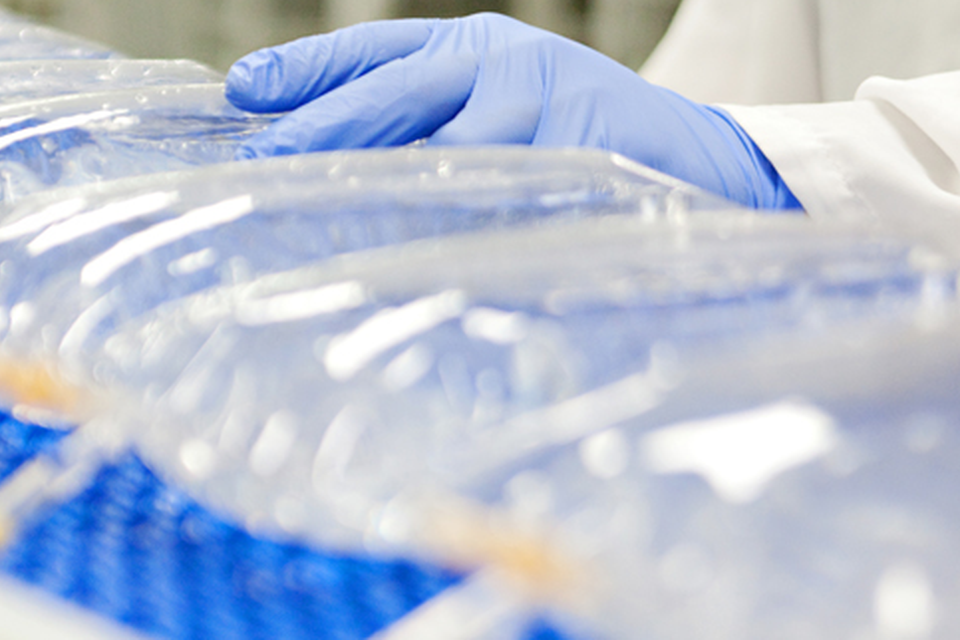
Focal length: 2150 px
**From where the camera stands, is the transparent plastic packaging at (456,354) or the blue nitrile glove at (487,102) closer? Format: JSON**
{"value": "transparent plastic packaging"}

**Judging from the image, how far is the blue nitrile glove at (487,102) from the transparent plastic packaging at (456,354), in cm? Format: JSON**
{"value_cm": 25.4}

